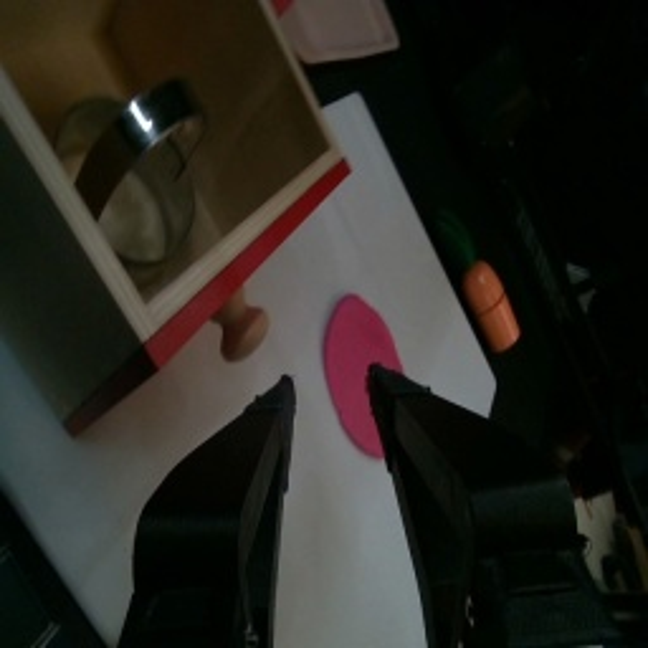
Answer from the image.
Prompt: Find the depth of the orange toy food at <489, 302>. [mm] Answer in a sentence.
Response: I'd say 410 mm.

Prompt: Find the depth of the metal cutter at <143, 155>. [mm] Answer in a sentence.
Response: I'd say 119 mm.

Prompt: Find the depth of the white board at <418, 267>. [mm] Answer in a sentence.
Response: I'd say 370 mm.

Prompt: Find the depth of the dough at <360, 408>. [mm] Answer in a sentence.
Response: I'd say 262 mm.

Prompt: Find the depth of the spot at <274, 29>. [mm] Answer in a sentence.
Response: I'd say 152 mm.

